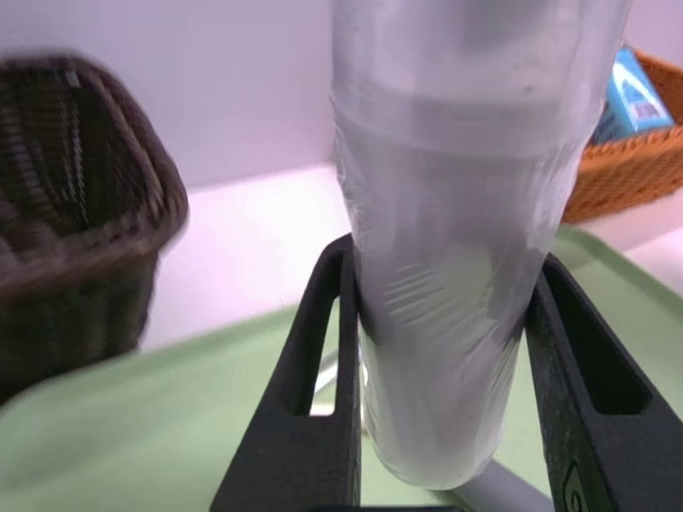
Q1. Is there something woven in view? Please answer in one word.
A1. Yes

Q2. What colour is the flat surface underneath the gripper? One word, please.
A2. Green

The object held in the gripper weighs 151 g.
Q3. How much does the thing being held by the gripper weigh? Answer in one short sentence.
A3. It weighs 151 g.

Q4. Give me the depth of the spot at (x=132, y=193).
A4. 10.3 inches

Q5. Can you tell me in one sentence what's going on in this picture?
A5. A dark two-fingered gripper is holding a whitish, translucent plastic-wrapped object, possibly a stack of cups, above a green surface with woven baskets on either side.

